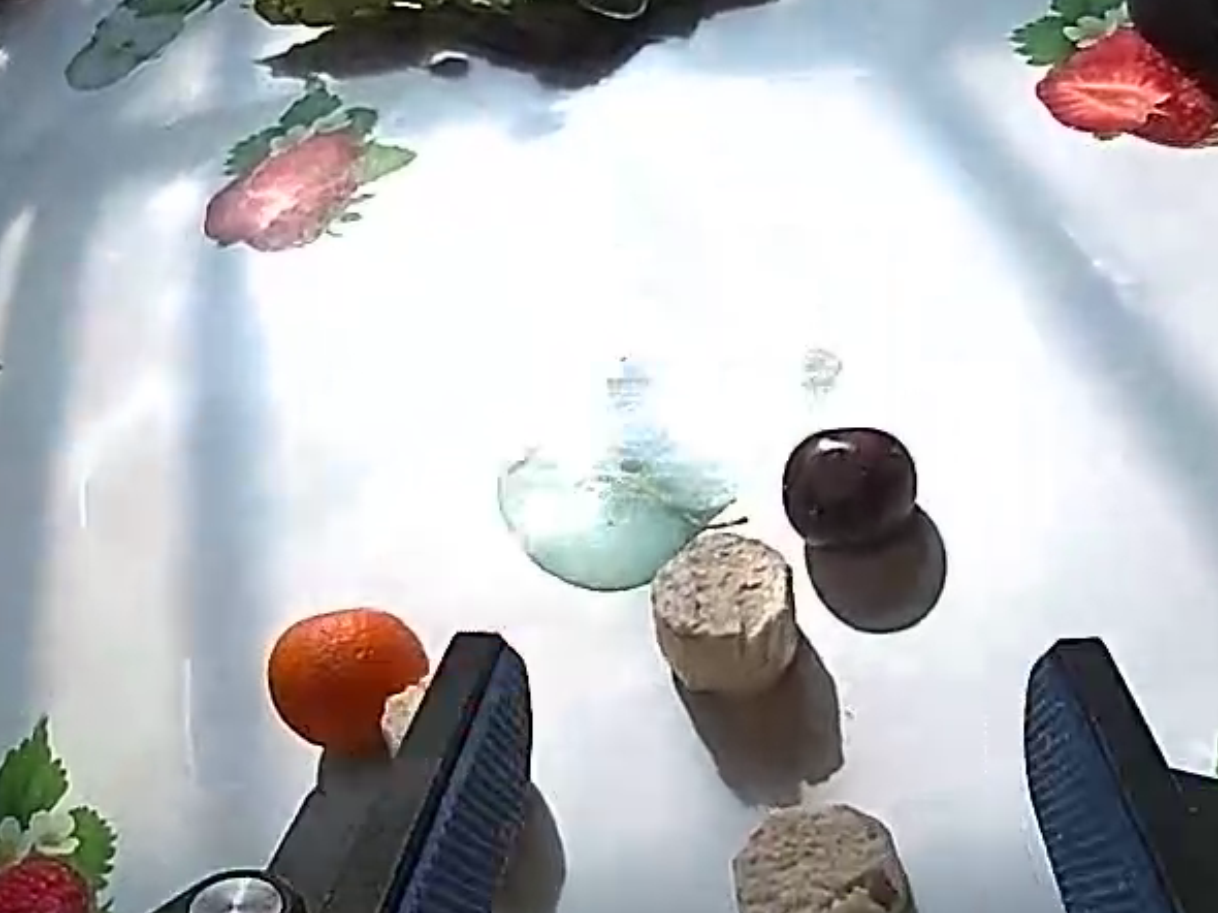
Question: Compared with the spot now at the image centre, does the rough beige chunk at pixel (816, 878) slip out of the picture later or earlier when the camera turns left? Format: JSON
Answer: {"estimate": "earlier"}

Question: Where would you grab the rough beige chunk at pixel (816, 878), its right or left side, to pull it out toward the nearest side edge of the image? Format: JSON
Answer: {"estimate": "right"}

